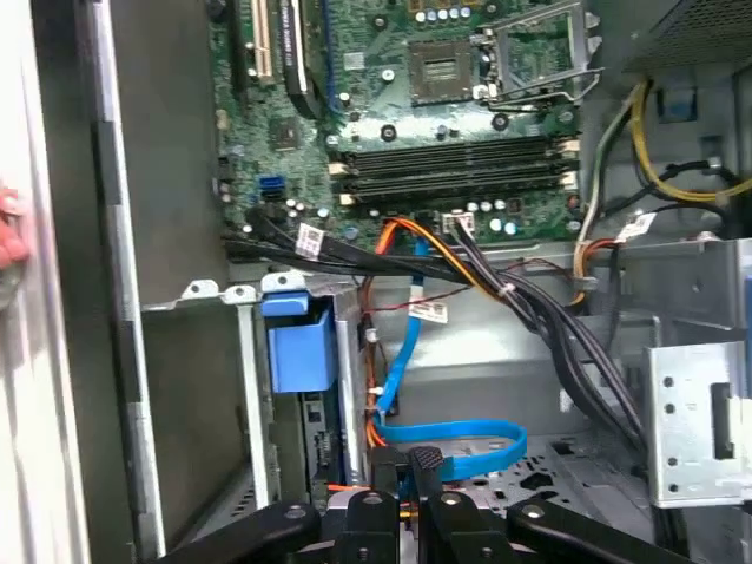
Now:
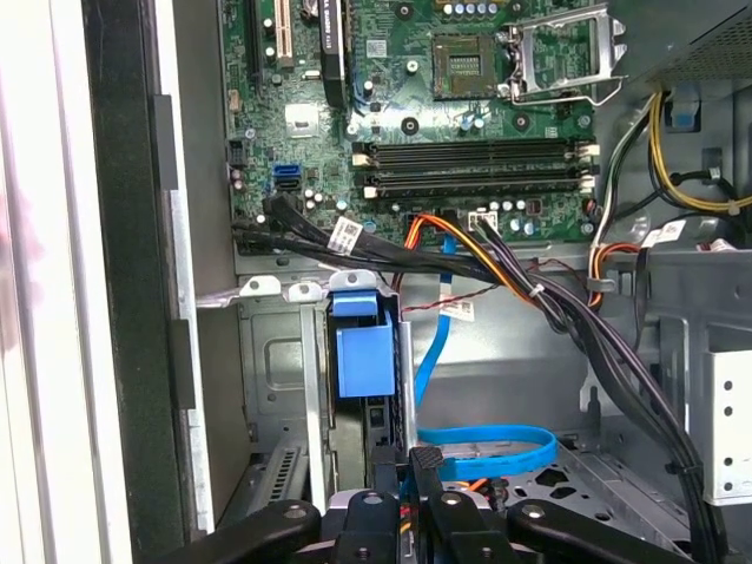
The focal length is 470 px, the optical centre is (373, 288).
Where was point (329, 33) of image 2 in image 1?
[290, 52]
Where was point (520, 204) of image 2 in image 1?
[499, 204]
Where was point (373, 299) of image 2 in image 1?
[302, 299]
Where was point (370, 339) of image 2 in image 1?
[302, 337]
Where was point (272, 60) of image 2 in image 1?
[256, 80]
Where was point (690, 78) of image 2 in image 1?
[672, 65]
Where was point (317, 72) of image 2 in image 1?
hidden
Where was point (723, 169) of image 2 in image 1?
[724, 157]
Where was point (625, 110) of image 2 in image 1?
[611, 103]
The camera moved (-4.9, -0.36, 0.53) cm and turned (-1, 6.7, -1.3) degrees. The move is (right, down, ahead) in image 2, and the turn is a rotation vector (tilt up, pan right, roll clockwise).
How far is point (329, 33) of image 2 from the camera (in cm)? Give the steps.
Match in image 1: (290, 52)
Lens distortion: small
Corrected for the turn = (290, 52) rotated by (1, -6.7, 1.3) degrees = (237, 32)
Parallax in x = 237 - 329 = -92 px
Pixels from centre = 237 - 373 = -136 px
Depth = (focal length · move right - pixels from centre · move ahead) / parallax = (470 · (-4.9) - (-136) · 0.53) / (-92) = (-2303 - (-72.08)) / (-92) = -2230.92 / (-92) = 24.2 cm
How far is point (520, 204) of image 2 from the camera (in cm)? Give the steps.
Match in image 1: (499, 204)
Lens distortion: small
Corrected for the turn = (499, 204) rotated by (1, -6.7, 1.3) degrees = (444, 200)
Parallax in x = 444 - 520 = -76 px
Pixels from centre = 444 - 373 = 71 px
Depth = (focal length · move right - pixels from centre · move ahead) / parallax = (470 · (-4.9) - 71 · 0.53) / (-76) = (-2303 - 37.63) / (-76) = -2340.63 / (-76) = 30.8 cm
